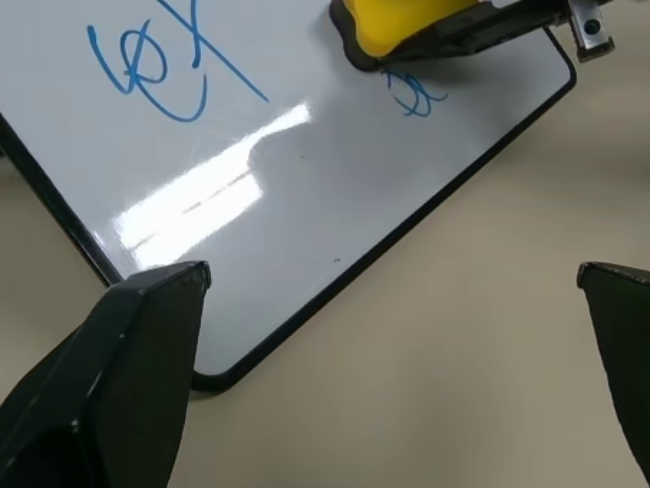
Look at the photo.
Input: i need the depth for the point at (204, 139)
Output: around 7.9 inches
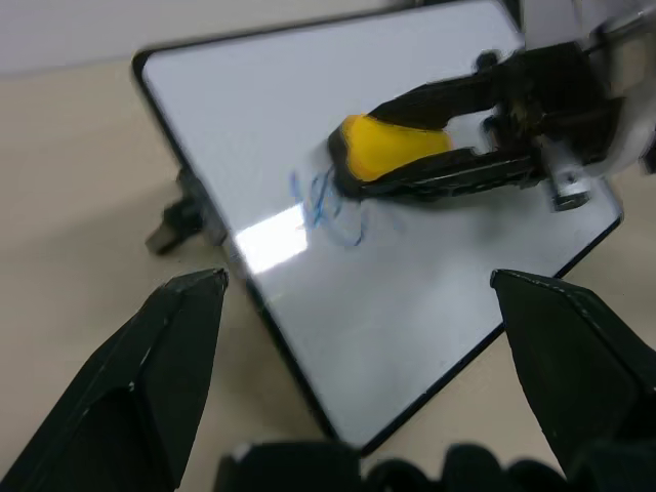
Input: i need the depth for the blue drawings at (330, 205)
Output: around 7.7 inches
